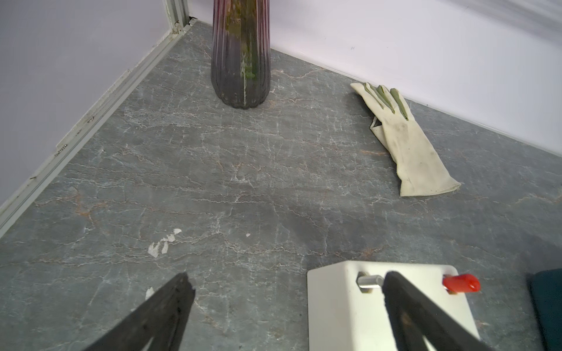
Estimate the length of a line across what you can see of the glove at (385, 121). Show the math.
Actual span ≈ 25.0 cm
Edge pixels: (359, 82), (433, 194)
Apparent span = √((433 − 359)² + (194 − 82)²) = 134 px
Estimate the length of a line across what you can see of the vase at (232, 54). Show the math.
Actual span ≈ 8.8 cm
Edge pixels: (211, 54), (270, 54)
Apparent span = 270 − 211 = 59 px
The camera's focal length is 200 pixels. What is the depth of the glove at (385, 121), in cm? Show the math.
Depth = focal length × actual span ÷ apparent span = 200 × 25.0 ÷ 134 = 37.3 cm
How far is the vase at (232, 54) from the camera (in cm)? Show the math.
Depth = focal length × actual span ÷ apparent span = 200 × 8.8 ÷ 59 = 29.8 cm
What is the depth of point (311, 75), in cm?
43.5
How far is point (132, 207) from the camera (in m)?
0.25
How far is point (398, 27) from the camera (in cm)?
39.9
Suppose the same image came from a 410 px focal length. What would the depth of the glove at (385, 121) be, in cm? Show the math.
Depth = focal length × actual span ÷ apparent span = 410 × 25.0 ÷ 134 = 76.5 cm
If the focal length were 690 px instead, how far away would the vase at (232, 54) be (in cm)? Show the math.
Depth = focal length × actual span ÷ apparent span = 690 × 8.8 ÷ 59 = 102.9 cm
